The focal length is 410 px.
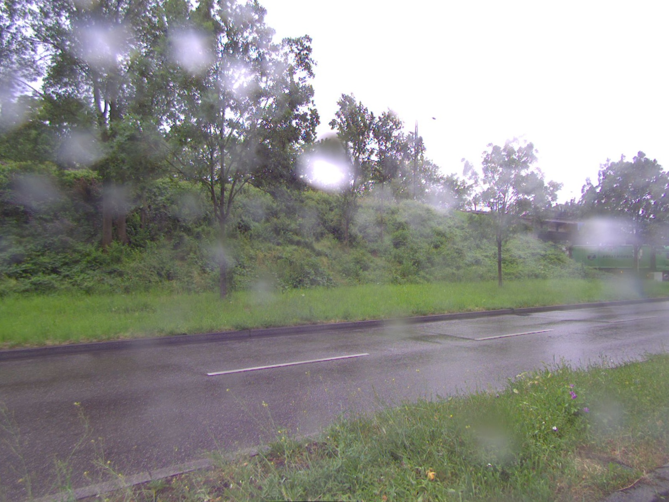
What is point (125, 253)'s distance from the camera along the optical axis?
1672cm

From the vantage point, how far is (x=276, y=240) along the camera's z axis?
21.4 metres

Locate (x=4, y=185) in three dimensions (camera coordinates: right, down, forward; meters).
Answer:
(-14.58, -2.79, 17.44)

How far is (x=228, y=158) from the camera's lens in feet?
42.4

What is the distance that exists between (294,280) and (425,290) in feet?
18.2

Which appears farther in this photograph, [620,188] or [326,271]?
[620,188]

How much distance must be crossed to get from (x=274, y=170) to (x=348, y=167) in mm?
12392

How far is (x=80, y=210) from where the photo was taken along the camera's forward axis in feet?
58.8

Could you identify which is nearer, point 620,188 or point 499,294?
point 499,294

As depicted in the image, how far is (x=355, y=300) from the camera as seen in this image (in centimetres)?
1300

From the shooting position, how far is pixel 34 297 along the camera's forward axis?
36.5 ft

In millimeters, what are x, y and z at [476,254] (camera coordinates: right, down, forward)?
(9213, 253, 27350)

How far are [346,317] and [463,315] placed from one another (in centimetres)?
458

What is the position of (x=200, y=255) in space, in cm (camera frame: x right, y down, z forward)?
(-588, 19, 1776)

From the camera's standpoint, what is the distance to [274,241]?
21148 mm

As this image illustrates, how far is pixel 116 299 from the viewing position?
11390mm

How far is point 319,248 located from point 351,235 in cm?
316

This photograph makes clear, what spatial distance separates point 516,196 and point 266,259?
12055 millimetres

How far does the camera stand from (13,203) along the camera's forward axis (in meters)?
16.0

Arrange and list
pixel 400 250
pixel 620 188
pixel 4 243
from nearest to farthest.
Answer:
pixel 4 243
pixel 400 250
pixel 620 188

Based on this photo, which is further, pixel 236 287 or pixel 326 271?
pixel 326 271

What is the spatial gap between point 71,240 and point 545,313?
1864 centimetres

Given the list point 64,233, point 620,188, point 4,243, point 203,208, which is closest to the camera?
point 4,243
